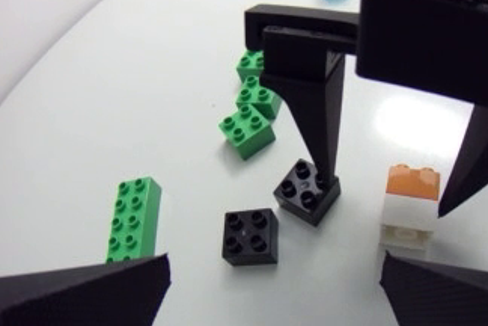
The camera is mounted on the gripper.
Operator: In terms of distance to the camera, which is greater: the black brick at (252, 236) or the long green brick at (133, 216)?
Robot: the long green brick
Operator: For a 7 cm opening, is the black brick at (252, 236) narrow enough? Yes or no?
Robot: yes
